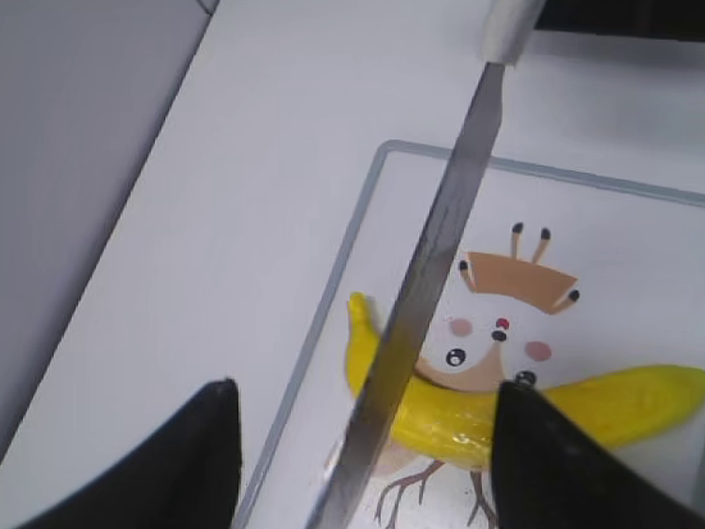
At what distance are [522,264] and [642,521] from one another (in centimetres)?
30.1

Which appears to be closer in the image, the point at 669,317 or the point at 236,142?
the point at 669,317

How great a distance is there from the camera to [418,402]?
324mm

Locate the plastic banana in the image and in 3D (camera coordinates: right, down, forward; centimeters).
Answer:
[619, 405], at (12.3, 6.5, 29.3)

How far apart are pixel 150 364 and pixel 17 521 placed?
0.130 metres

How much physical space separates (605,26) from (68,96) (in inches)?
13.93

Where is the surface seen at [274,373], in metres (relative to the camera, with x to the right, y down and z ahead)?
(-0.048, 0.068, 0.394)

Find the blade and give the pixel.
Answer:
(422, 306)

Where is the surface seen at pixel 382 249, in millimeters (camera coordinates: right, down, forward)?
(19, -10, 398)

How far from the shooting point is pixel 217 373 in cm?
40.7

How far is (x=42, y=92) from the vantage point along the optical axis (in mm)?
405

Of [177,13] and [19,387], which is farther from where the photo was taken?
[177,13]

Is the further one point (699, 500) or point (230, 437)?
point (699, 500)

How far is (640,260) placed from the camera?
347 mm

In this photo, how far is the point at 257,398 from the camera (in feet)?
1.286

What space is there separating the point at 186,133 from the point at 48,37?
116 millimetres

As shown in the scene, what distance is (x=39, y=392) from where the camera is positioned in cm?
44.5

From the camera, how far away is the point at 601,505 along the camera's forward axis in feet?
0.253

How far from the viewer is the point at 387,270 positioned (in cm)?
39.1
